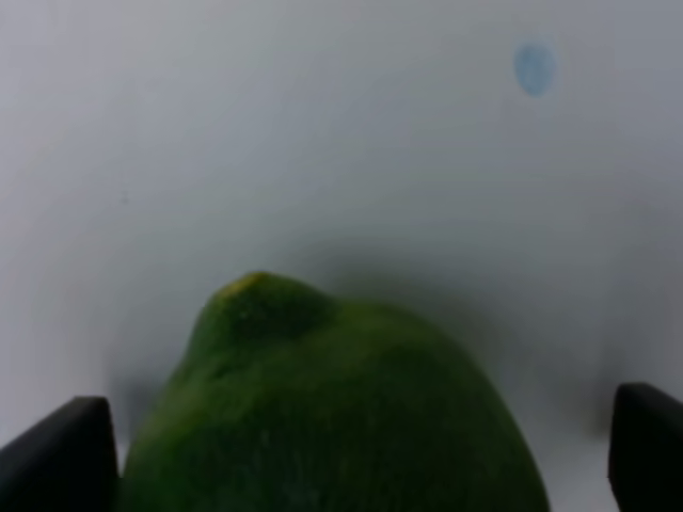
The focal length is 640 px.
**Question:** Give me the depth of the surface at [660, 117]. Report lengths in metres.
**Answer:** 0.123 m.

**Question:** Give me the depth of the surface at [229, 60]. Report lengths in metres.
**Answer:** 0.116 m.

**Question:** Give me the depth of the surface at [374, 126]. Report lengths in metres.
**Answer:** 0.121 m.

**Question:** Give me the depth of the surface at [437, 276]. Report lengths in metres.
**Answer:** 0.130 m.

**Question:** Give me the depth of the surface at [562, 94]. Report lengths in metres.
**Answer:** 0.120 m.

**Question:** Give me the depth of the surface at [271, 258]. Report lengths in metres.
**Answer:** 0.127 m.

